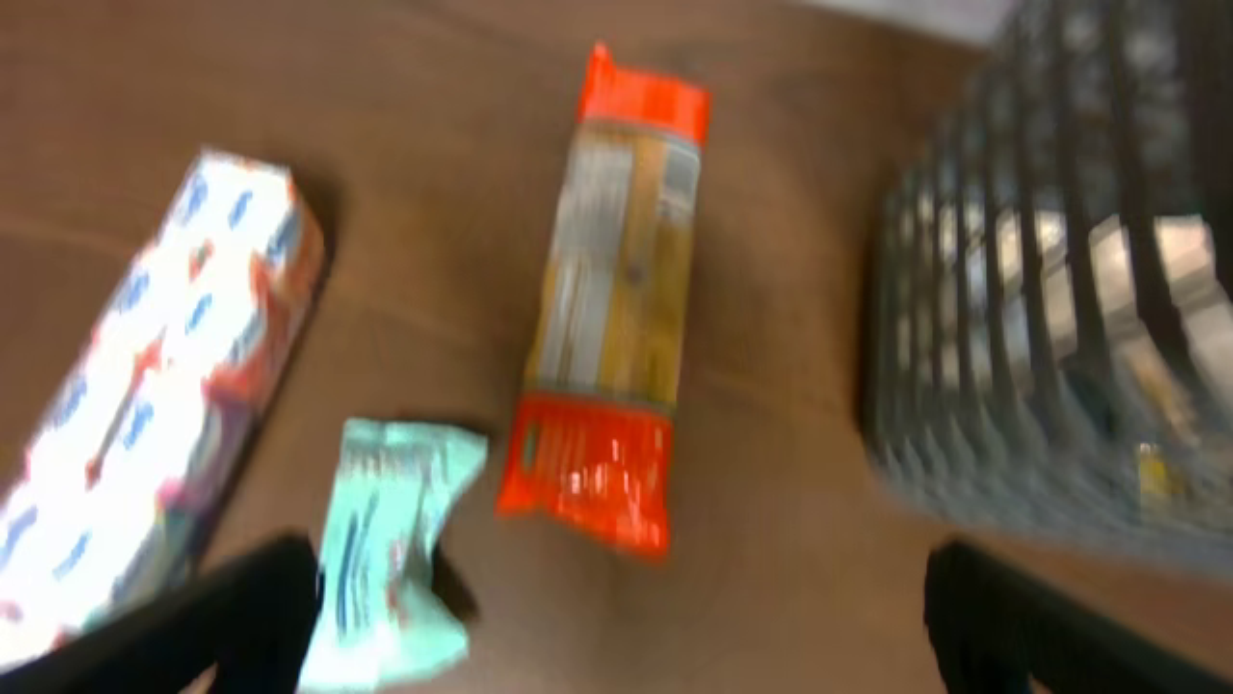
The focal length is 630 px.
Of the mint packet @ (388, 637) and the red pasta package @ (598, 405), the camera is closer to the mint packet.
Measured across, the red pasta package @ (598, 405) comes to 85 millimeters.
